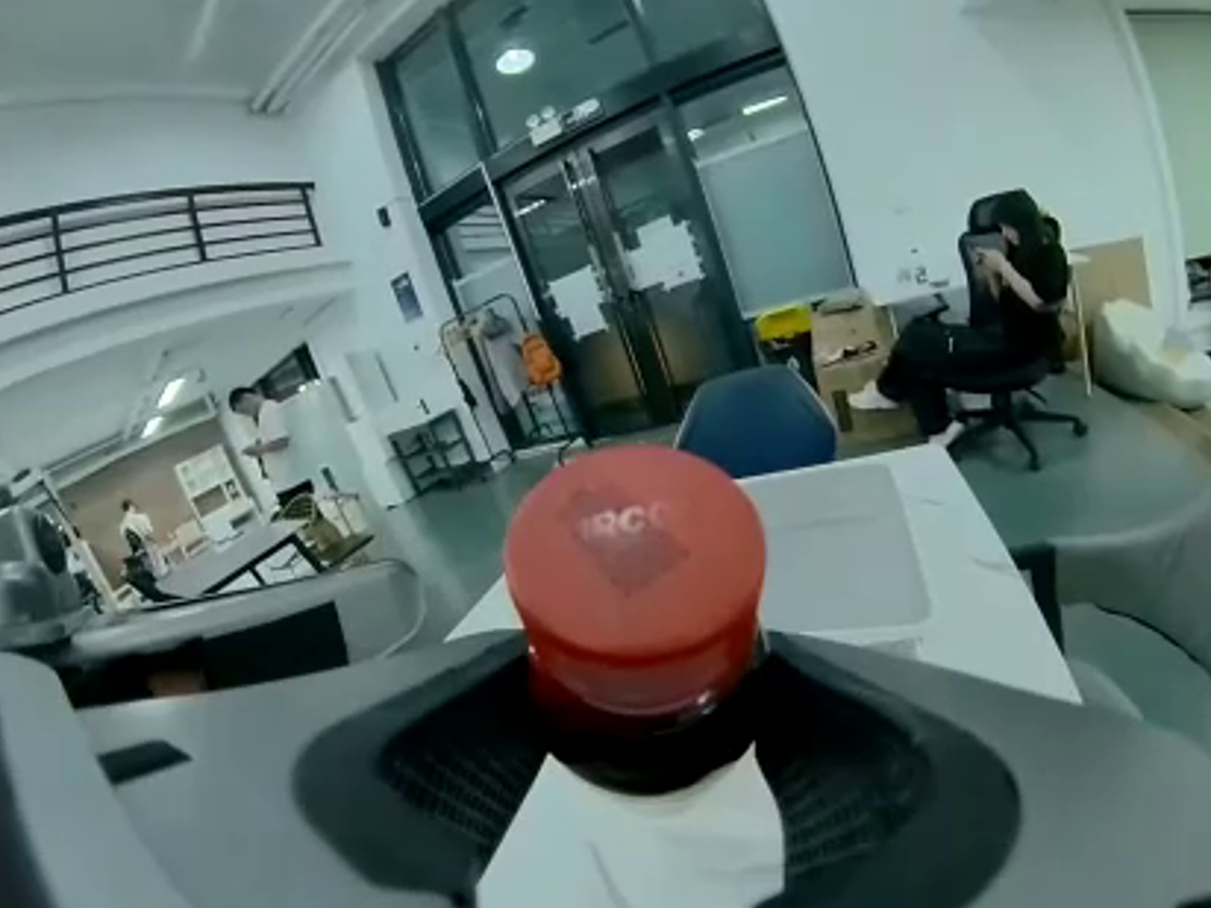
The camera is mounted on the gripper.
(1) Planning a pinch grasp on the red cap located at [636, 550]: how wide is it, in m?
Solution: The red cap located at [636, 550]: about 0.065 m.
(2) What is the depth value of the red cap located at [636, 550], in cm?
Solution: About 10.7 cm from the camera.
